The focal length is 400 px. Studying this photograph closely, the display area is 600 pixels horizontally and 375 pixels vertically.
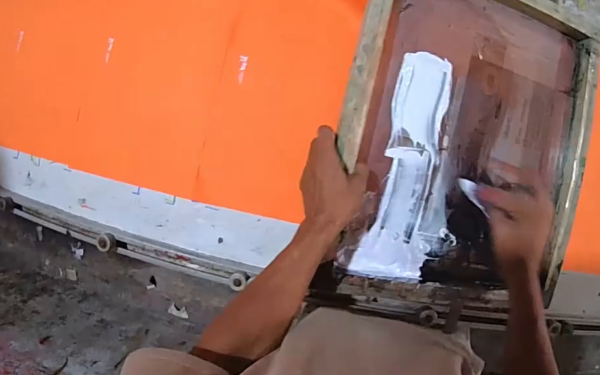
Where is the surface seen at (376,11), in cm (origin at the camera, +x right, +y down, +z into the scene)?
(10.5, -25.5, 53.2)

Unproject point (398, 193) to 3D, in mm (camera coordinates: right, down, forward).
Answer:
(153, 10, 607)

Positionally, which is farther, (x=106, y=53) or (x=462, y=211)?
(x=106, y=53)

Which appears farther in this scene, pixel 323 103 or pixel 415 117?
pixel 323 103

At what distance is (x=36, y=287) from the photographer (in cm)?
125.5

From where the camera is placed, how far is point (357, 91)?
0.54 meters

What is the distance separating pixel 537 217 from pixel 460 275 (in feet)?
0.67

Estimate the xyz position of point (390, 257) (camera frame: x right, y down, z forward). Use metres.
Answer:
(0.140, 0.110, 0.606)

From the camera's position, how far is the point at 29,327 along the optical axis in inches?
38.57

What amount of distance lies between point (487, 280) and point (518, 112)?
29.9 centimetres

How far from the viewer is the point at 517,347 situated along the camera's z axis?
0.43 metres

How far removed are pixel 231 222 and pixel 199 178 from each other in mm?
97

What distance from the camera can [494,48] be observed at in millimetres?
590

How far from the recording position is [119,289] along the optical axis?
4.549ft

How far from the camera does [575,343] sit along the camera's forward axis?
4.071ft

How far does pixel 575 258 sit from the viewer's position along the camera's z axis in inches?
26.58

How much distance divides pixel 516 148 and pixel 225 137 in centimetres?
50.6

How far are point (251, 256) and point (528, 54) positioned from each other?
0.61 m

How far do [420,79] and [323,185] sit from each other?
0.772ft

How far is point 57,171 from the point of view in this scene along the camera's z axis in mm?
725
